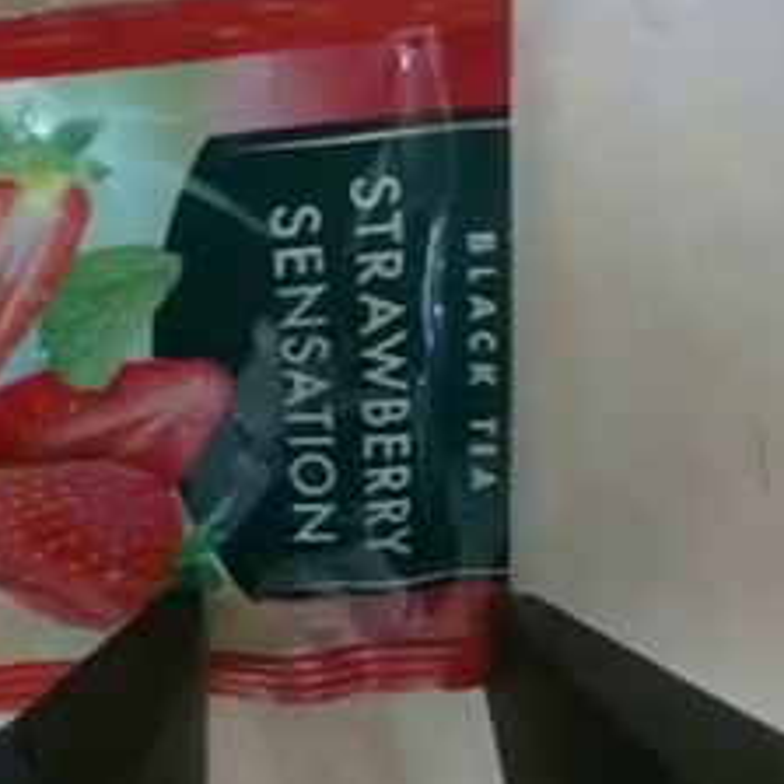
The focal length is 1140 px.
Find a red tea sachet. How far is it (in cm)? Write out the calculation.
Location: (64, 372)
Opposite edges: (24, 19), (88, 650)
Apparent size = sqrt((88 - 24)**2 + (650 - 19)**2) = 634 px
Real size ~ 4.6 cm
Distance from the camera = focal length * real size / apparent size = 1140 * 4.6 / 634 = 8.3 cm
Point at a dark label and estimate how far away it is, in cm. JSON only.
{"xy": [327, 411], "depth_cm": 8.2}
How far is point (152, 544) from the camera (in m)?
0.09
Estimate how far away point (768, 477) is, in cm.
9.0
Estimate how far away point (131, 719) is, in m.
0.08
